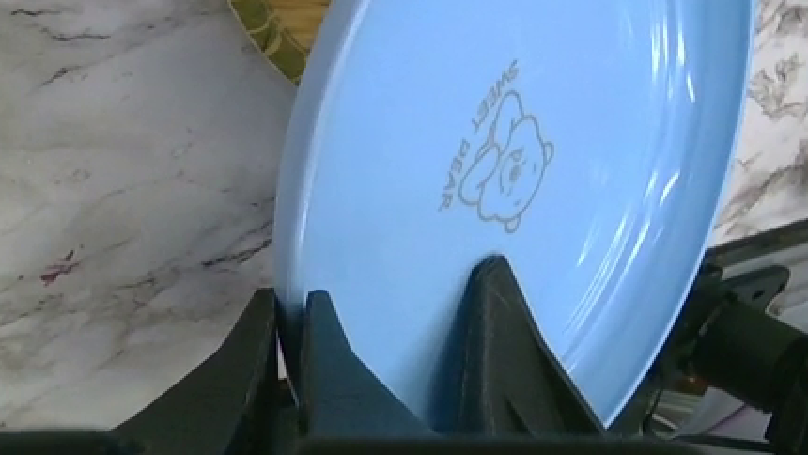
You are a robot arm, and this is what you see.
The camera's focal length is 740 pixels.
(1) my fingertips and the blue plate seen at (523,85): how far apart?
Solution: 94 millimetres
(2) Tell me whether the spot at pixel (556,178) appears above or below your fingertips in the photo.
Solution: above
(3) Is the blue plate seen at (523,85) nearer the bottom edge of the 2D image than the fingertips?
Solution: no
